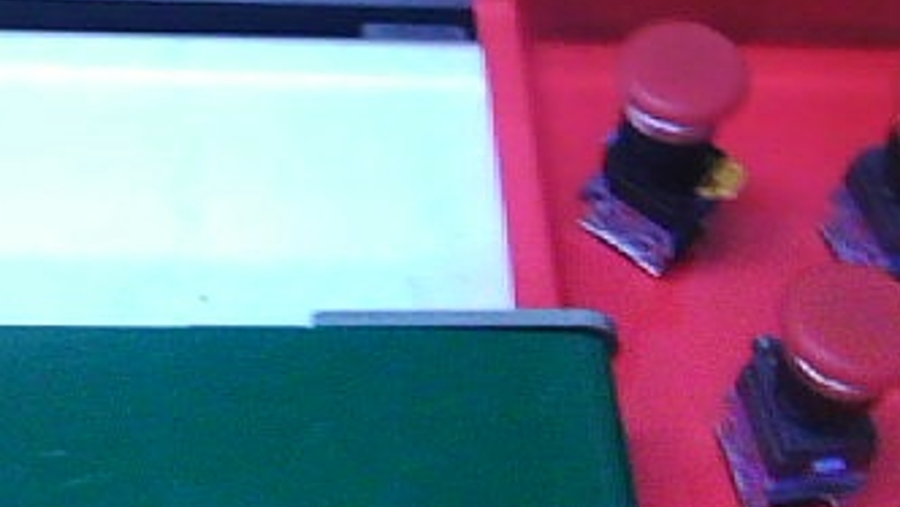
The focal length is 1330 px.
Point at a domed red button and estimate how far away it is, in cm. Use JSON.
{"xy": [855, 332], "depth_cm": 33.3}
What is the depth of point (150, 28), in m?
0.49
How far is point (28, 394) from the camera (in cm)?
32.3
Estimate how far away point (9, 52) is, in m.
0.48
